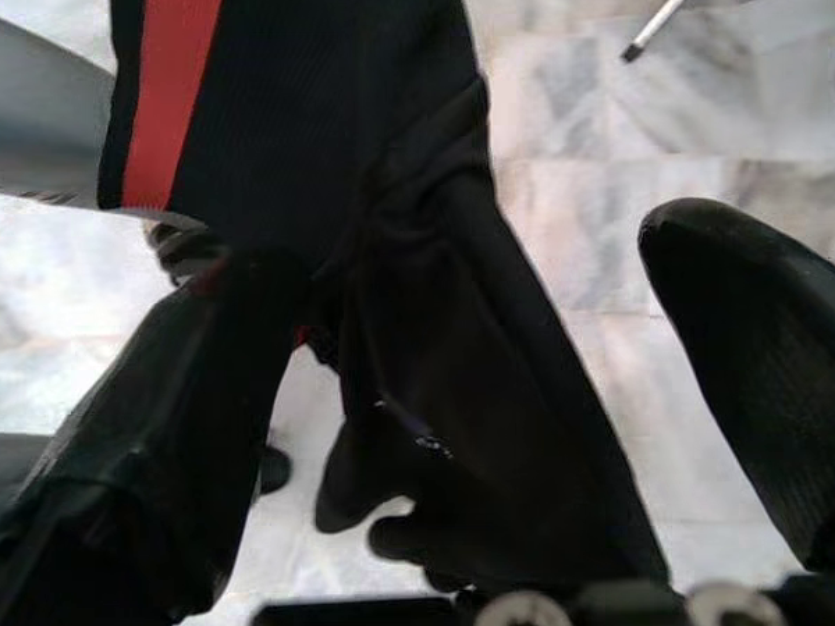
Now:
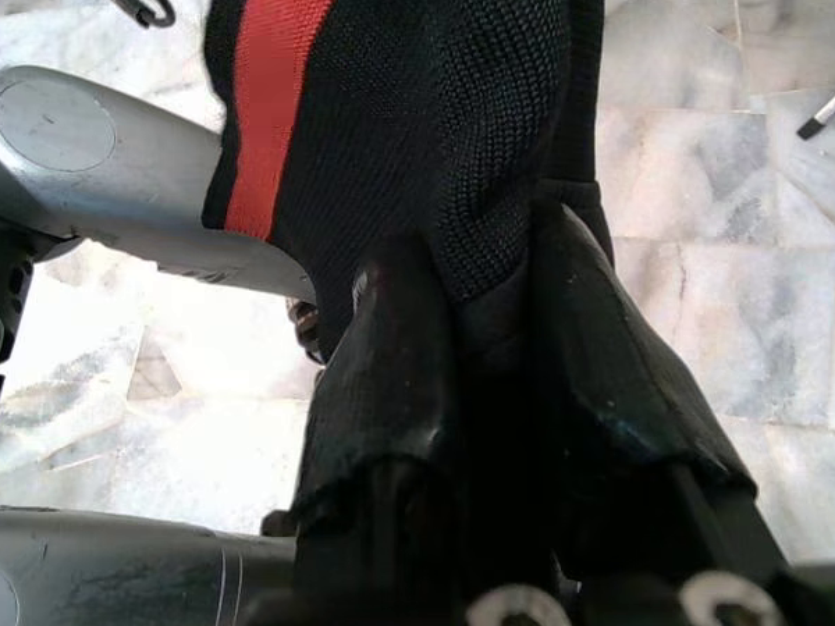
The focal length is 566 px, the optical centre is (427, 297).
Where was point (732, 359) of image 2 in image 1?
[573, 262]
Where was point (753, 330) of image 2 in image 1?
[589, 235]
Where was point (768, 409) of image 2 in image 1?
[602, 301]
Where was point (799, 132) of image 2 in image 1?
[622, 56]
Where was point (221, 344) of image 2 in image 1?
[73, 287]
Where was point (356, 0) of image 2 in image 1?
moved
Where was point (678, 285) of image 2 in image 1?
[526, 199]
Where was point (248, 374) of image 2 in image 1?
[108, 316]
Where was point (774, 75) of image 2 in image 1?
[602, 2]
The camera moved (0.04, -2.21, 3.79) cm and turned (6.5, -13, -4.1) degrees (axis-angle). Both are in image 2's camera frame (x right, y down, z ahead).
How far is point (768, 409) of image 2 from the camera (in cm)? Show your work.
Same point in image 1: (602, 301)
Lens distortion: small
With the camera's turn undone = (602, 301) rotated by (-6.5, 13, 4.1) degrees = (755, 389)
Parallax in y = 389 − 409 = -20 px
Pixels from centre = 389 − 297 = 92 px
Depth = (focal length × move down − pixels from centre × move ahead) ÷ parallax = (566 × (-2.21) − 92 × 3.79) ÷ (-20) = (-1250.86 − 348.68) ÷ (-20) = -1599.54 ÷ (-20) = 80.0 cm
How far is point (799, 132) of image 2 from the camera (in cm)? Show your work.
Same point in image 1: (622, 56)
Lens distortion: small
With the camera's turn undone = (622, 56) rotated by (-6.5, 13, 4.1) degrees = (785, 126)
Parallax in x = 785 − 799 = -14 px
Pixels from centre = 785 − 427 = 358 px
Depth = (focal length × move right − pixels from centre × move ahead) ÷ parallax = (566 × 0.04 − 358 × 3.79) ÷ (-14) = (22.64 − 1356.82) ÷ (-14) = -1334.18 ÷ (-14) = 95.3 cm
